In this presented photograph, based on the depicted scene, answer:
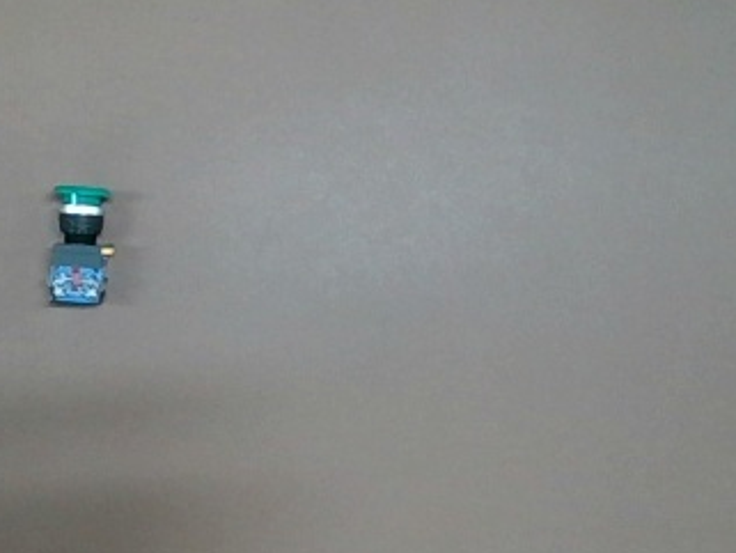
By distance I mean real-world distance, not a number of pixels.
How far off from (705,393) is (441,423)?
193 mm

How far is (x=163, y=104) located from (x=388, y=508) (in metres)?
0.322

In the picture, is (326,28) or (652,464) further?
(652,464)

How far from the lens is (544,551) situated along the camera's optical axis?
645mm

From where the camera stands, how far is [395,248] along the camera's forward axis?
627 millimetres

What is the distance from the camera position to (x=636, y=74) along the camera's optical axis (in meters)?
0.652

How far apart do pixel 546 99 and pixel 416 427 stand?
247 millimetres

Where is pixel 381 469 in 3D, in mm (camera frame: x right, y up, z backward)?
(9, -136, -626)

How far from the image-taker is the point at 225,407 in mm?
608

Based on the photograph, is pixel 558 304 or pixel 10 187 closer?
pixel 10 187

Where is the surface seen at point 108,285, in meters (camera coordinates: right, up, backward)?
(-0.179, -0.006, -0.596)

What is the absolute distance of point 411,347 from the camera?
629mm

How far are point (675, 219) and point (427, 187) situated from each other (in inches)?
7.06

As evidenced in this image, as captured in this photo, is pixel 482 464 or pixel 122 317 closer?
pixel 122 317

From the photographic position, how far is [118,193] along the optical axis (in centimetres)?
59.6

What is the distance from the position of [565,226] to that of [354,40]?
0.645 feet

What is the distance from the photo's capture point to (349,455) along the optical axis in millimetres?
622

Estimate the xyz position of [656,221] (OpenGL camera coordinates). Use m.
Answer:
(0.202, 0.038, -0.656)

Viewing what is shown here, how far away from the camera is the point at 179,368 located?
60.3cm

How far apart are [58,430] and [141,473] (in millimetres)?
65

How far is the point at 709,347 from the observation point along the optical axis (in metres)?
0.663
